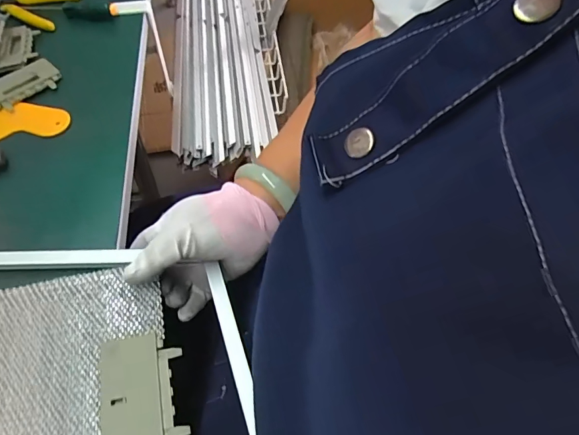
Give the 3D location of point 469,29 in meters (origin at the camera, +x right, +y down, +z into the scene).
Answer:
(0.070, -0.075, 0.177)

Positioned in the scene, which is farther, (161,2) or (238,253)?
(161,2)

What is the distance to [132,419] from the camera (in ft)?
0.93

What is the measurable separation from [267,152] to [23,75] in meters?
0.32

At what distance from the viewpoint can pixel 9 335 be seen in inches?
12.05

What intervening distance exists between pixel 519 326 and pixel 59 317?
12.01 inches

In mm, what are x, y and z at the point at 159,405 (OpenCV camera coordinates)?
(-89, 128, 289)

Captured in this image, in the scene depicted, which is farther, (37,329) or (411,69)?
(37,329)

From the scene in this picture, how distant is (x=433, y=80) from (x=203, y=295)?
26.8cm

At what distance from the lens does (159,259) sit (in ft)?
1.03

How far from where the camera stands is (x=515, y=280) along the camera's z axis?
14.3cm

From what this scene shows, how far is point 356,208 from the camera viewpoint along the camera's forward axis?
0.19 metres

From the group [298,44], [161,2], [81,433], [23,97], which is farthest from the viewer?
[161,2]

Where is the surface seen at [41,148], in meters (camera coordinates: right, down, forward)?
(-0.257, -0.072, 0.418)

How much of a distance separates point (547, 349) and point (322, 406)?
9.6 cm

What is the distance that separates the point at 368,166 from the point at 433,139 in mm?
29

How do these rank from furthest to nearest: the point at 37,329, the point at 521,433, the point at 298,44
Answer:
the point at 298,44, the point at 37,329, the point at 521,433

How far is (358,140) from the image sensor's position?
202 mm

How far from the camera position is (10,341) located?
0.30m

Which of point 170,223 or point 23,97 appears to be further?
point 23,97

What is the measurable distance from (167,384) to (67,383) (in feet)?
0.24

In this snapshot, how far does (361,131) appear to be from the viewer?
204mm

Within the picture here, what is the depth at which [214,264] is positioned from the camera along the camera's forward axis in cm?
34.3
